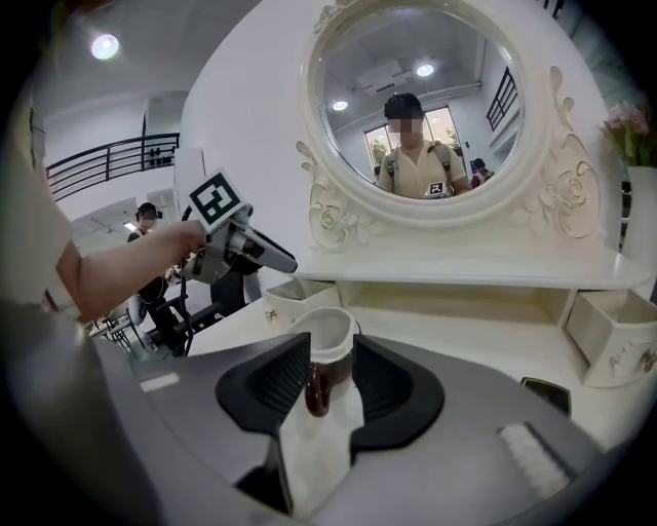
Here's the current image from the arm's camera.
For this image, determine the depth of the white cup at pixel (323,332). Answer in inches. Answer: Close to 8.7 in.
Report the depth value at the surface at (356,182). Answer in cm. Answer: Roughly 30.6 cm from the viewpoint.
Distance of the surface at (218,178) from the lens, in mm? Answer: Looks like 160 mm.
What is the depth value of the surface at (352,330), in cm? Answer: The camera is 16.3 cm from the surface at (352,330).
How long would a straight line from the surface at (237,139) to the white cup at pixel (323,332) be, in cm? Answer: Roughly 94.7 cm in a straight line.
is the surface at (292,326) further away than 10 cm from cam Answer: yes
